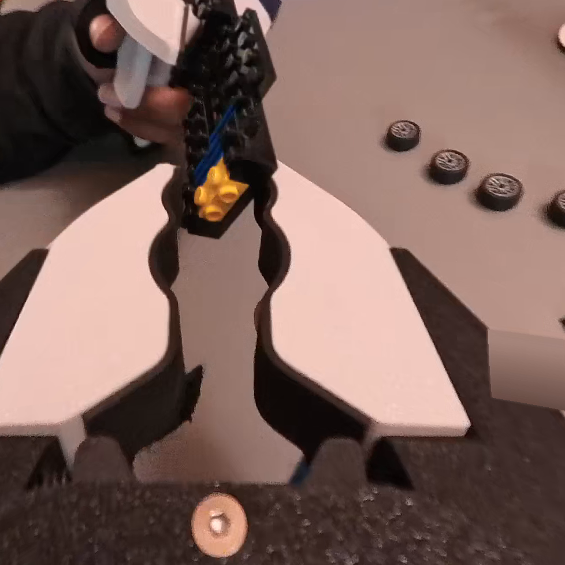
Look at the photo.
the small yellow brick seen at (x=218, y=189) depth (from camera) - 12 cm
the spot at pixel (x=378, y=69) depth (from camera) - 35 cm
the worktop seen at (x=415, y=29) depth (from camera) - 37 cm
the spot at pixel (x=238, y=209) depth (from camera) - 12 cm
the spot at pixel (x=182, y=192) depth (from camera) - 12 cm
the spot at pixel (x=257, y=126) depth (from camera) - 11 cm
